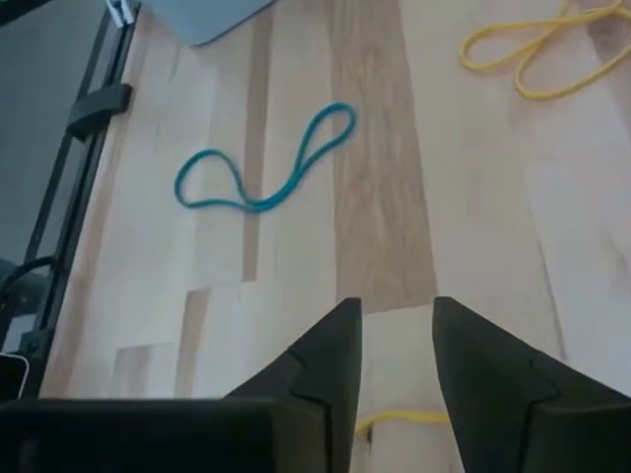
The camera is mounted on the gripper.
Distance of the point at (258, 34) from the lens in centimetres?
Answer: about 30.5 centimeters
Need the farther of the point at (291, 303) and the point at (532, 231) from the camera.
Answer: the point at (291, 303)
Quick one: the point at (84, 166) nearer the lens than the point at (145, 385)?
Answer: no
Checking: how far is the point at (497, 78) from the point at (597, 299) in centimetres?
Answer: about 11.7 centimeters
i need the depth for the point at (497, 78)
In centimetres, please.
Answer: about 20.3 centimeters
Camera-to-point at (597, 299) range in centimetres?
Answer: about 14.6 centimeters
